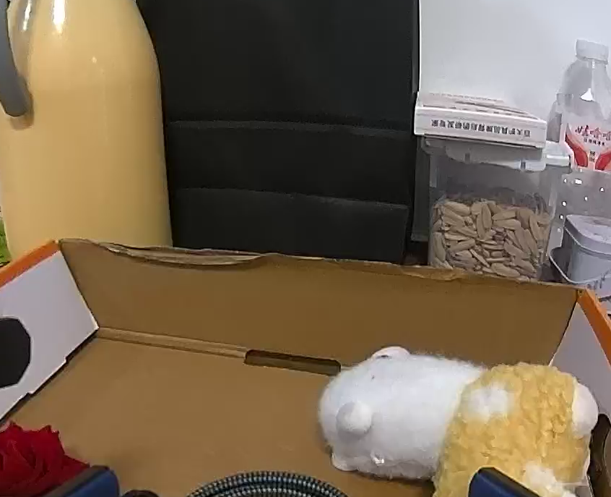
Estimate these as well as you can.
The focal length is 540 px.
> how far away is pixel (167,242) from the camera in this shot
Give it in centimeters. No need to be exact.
I'd say 42 cm.
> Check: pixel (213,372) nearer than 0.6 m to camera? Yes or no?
yes
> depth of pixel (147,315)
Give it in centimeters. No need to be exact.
The camera is 33 cm from pixel (147,315).
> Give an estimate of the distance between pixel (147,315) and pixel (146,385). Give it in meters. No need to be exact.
Looks like 0.05 m.
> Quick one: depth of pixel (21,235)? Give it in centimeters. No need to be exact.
Depth: 36 cm.
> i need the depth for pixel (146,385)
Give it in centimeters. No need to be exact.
That's 29 cm.
